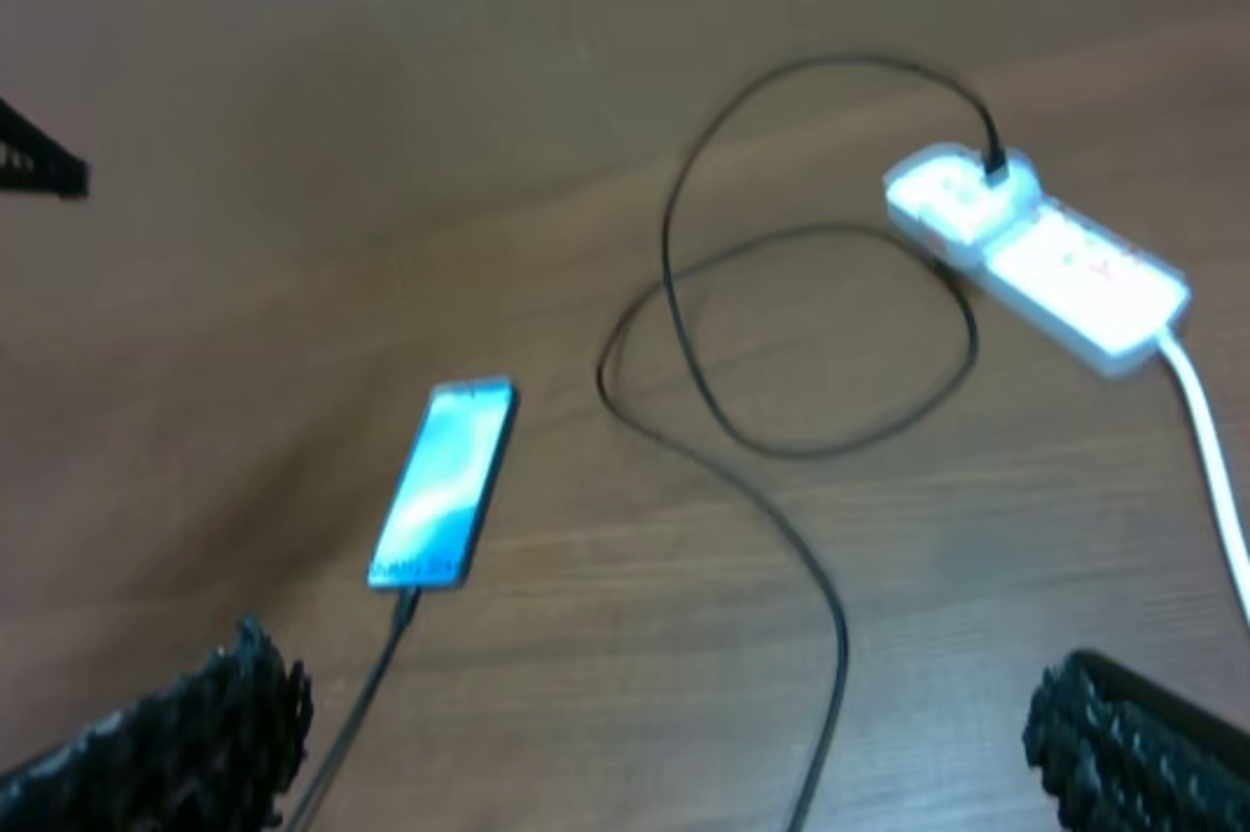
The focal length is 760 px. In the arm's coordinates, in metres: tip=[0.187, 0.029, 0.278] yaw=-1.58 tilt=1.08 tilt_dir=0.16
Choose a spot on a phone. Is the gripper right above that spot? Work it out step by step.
Phone: at (431, 529)
Where the gripper would land: below the picture
Offset right in the picture ≈ -0.271 m
Offset up in the picture ≈ 0.203 m
Picture right, in the arm's axes = (cos(yaw), sin(yaw)) = (cos(-1.58), sin(-1.58)) = (-0.009, -1.000)
Picture up, in the arm's axes = (-sin(yaw), cos(yaw)) = (1.000, -0.009)
Move = offset right × picture right + offset up × picture up = -0.271 × (-0.009, -1.000) + 0.203 × (1.000, -0.009) = (0.205, 0.269) m
Goal = tip + move = (0.187, 0.029) + (0.205, 0.269) = (0.392, 0.298) m
Distance to move = √(0.205² + 0.269²) = 0.338 m
Lined up (within 0.02 m)? 0.338 ≥ 0.02, so no
